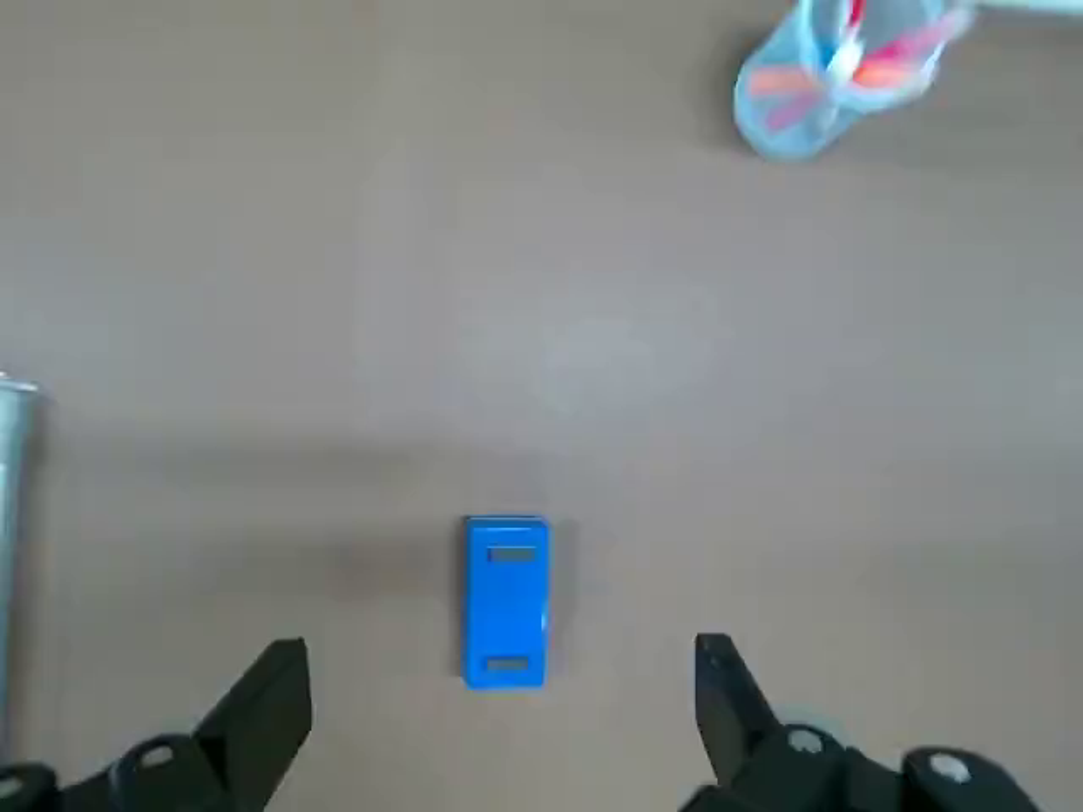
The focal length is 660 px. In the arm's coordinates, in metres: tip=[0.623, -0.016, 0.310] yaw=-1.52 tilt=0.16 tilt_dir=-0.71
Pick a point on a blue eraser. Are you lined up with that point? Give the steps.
Blue eraser: at (505, 609)
Where the gripper would land: (485, 488)
Gap right in the image ≈ 0.011 m
Gap up in the image ≈ -0.075 m
Image right, in the arm's axes = (cos(yaw), sin(yaw)) = (cos(-1.52), sin(-1.52)) = (0.051, -0.999)
Image up, in the arm's axes = (-sin(yaw), cos(yaw)) = (0.999, 0.051)
Move = gap right · image right + gap up · image up = 0.011 · (0.051, -0.999) + (-0.075) · (0.999, 0.051) = (-0.074, -0.015) m
New position = tip + move = (0.623, -0.016) + (-0.074, -0.015) = (0.549, -0.031) m
Distance to move = √((-0.074)² + (-0.015)²) = 0.076 m
Lined up (within 0.02 m)? 0.076 ≥ 0.02, so no
